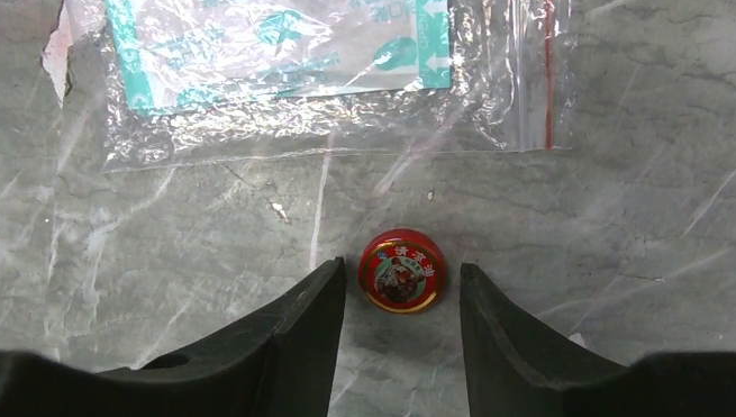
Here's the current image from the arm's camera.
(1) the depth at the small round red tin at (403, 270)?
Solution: 14.4 cm
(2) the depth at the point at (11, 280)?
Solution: 17.1 cm
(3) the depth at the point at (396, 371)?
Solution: 16.3 cm
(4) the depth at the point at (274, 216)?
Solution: 15.3 cm
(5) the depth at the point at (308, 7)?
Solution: 12.9 cm
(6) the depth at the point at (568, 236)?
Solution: 14.3 cm
